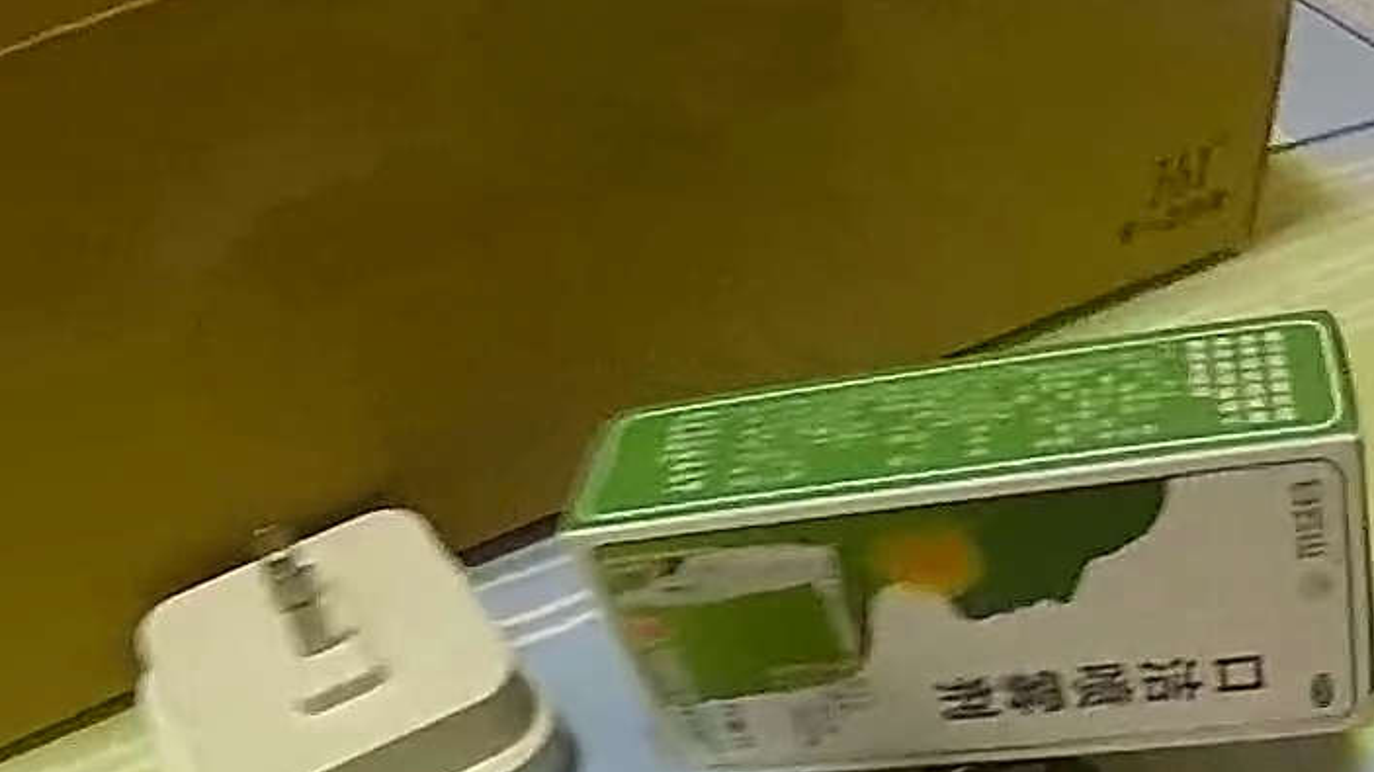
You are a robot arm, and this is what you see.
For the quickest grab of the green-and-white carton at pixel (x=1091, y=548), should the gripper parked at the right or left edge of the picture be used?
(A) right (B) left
(A)

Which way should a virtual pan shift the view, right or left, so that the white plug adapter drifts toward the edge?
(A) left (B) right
(B)

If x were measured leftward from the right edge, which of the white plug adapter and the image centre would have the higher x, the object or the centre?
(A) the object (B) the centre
(A)

